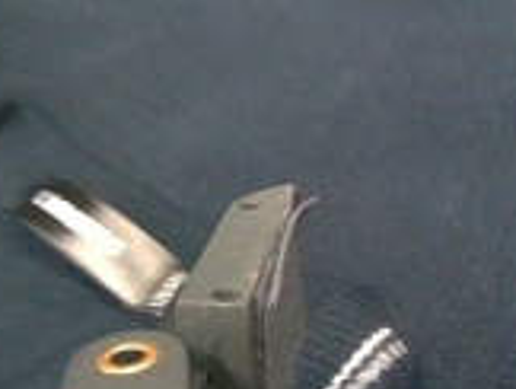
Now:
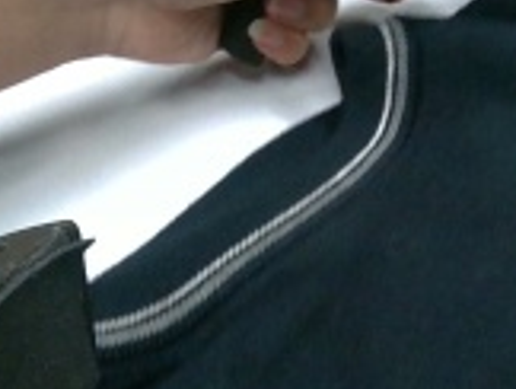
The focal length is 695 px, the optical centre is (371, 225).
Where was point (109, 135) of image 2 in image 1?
out of view
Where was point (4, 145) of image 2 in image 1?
out of view
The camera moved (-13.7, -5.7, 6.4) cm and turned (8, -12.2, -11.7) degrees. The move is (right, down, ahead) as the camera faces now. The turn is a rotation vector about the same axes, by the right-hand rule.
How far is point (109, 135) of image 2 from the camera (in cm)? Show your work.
Same point in image 1: out of view, so can't triangulate
Depth by eye ≈ 29.0 cm
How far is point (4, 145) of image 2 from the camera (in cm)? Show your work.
Same point in image 1: out of view, so can't triangulate
Depth by eye ≈ 28.9 cm
